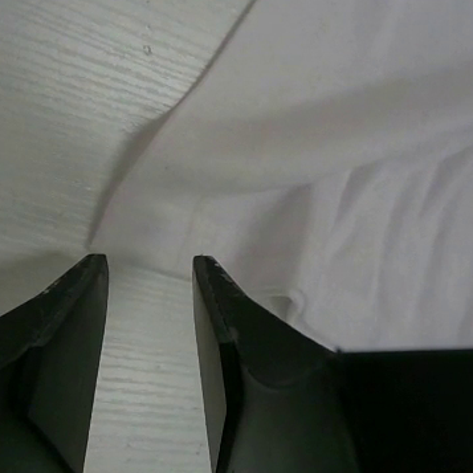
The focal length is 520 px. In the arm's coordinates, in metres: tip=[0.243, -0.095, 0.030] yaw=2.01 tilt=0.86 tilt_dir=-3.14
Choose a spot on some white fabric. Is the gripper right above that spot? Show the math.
White fabric: at (380, 155)
Going straight down, the gripper lands at: (119, 253)
Gap right in the image ~ 0.113 m
Gap up in the image ~ 0.031 m
Image right, in the arm's axes = (cos(yaw), sin(yaw)) = (cos(2.01), sin(2.01)) = (-0.425, 0.905)
Image up, in the arm's axes = (-sin(yaw), cos(yaw)) = (-0.905, -0.425)
Move = gap right * image right + gap up * image up = 0.113 * (-0.425, 0.905) + 0.031 * (-0.905, -0.425) = (-0.076, 0.089) m
New position = tip + move = (0.243, -0.095) + (-0.076, 0.089) = (0.167, -0.006) m
Distance to move = sqrt((-0.076)**2 + 0.089**2) = 0.117 m
Lined up (within 0.02 m)? 0.117 >= 0.02, so no
